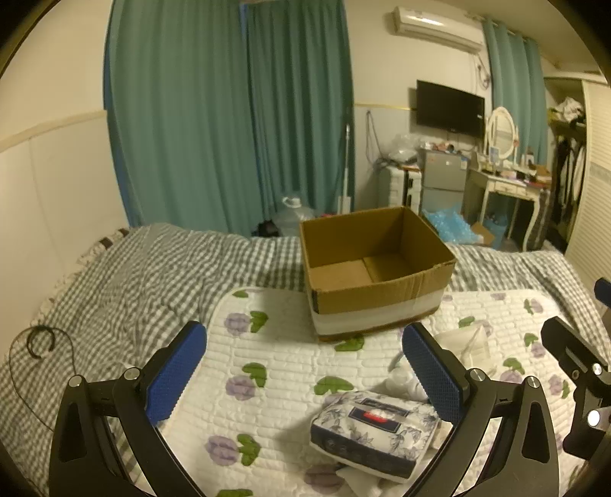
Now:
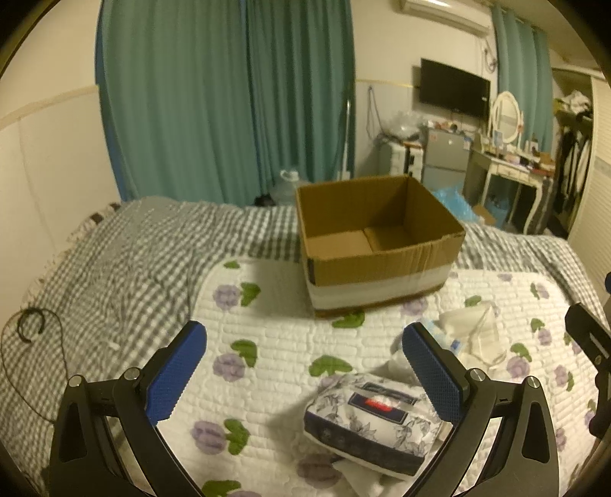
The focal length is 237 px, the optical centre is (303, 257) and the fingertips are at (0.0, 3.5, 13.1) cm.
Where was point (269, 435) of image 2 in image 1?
[278, 447]
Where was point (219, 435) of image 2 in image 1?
[233, 448]
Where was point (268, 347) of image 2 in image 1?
[276, 369]
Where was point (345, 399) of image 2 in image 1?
[346, 413]
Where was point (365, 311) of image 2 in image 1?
[365, 335]
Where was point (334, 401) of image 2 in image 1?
[337, 415]
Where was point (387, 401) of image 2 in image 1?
[383, 414]
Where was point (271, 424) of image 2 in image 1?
[280, 438]
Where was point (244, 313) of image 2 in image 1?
[254, 338]
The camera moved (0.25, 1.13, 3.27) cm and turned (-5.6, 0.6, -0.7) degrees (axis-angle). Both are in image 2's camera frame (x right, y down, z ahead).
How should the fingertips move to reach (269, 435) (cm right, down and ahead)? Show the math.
In image 1: (278, 447)
Lens distortion: too large to triangulate
Estimated depth ~ 20.1 cm
Right of the camera ~ -3.7 cm
Down from the camera ~ 19.3 cm
Offset = (right, down, depth) - fingertips = (-3.7, 19.3, 20.1) - (0.0, 3.5, 13.1) = (-3.7, 15.8, 7.0) cm
Would the fingertips close on that exact spot? no
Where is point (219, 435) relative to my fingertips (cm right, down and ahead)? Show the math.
In image 1: (233, 448)
Lens distortion: too large to triangulate
Estimated depth ~ 19.8 cm
Right of the camera ~ -9.4 cm
Down from the camera ~ 20.0 cm
Offset = (right, down, depth) - fingertips = (-9.4, 20.0, 19.8) - (0.0, 3.5, 13.1) = (-9.4, 16.5, 6.7) cm
Would the fingertips close on that exact spot? no
